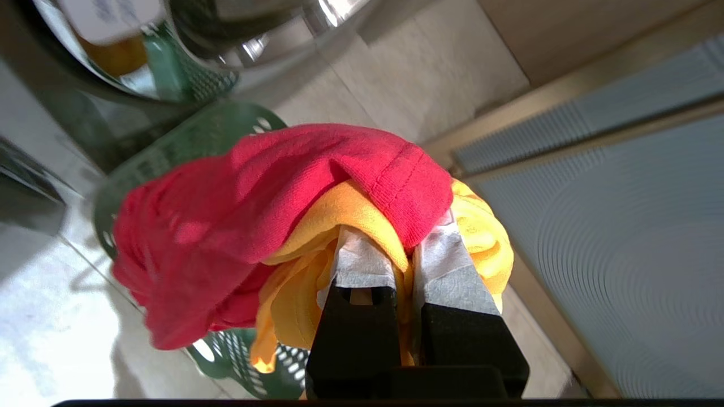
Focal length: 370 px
Q1. What distance separates the spot at x=31, y=387 from the spot at x=39, y=315? Give it in mm.
A1. 112 mm

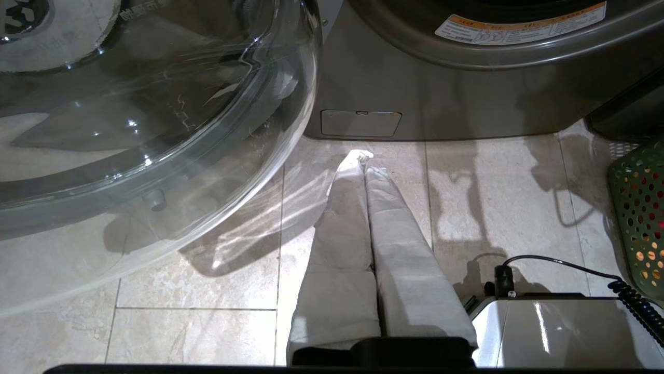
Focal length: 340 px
Q2. What distance separates the spot at x=500, y=317 from the spot at x=434, y=81? Give it in mm.
A2. 375 mm

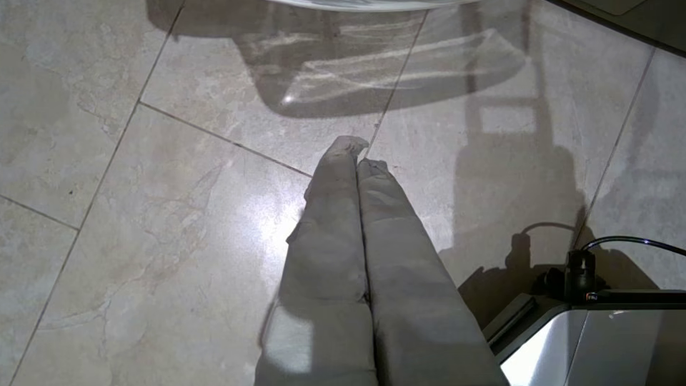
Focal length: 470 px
Q3. What distance separates the spot at x=676, y=22 from the spot at x=71, y=73? Give it in mm.
A3. 822 mm

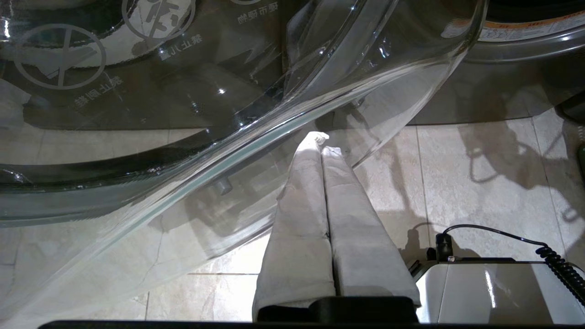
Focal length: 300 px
Q4. What distance separates the spot at x=514, y=133 from the spot at x=561, y=131? Give it in mm.
A4. 131 mm

